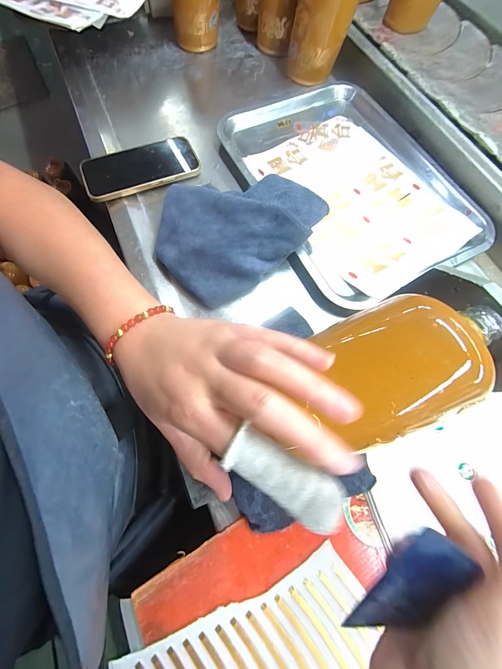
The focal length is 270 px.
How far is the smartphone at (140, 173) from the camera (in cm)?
37.6
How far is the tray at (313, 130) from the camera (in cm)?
38.1
